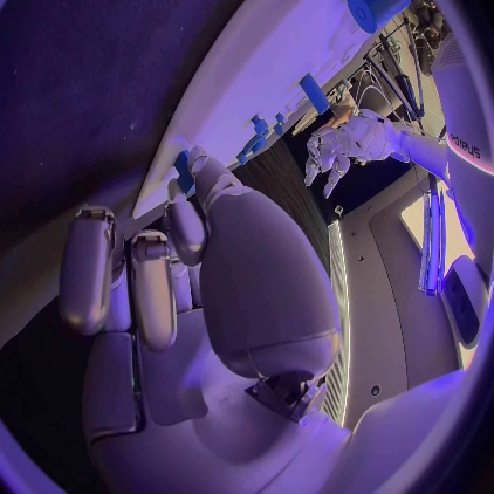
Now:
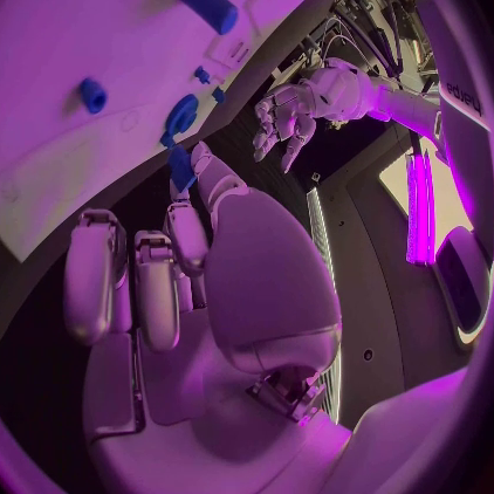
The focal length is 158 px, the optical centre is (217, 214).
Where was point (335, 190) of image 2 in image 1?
[357, 225]
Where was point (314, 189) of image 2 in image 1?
[336, 221]
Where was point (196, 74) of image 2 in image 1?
[275, 115]
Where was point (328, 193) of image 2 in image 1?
[350, 228]
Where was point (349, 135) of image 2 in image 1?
[374, 171]
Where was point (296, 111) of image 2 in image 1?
[335, 150]
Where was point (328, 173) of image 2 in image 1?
[351, 208]
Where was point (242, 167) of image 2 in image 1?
[272, 191]
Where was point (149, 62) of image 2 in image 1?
[270, 110]
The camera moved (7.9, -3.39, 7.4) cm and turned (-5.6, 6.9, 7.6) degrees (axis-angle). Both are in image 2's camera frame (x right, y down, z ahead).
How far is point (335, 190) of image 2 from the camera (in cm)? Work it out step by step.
In image 1: (357, 225)
Lens distortion: too large to triangulate
Depth ≈ 223.4 cm
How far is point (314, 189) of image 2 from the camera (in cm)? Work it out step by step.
In image 1: (336, 221)
Lens distortion: too large to triangulate
Depth ≈ 280.4 cm
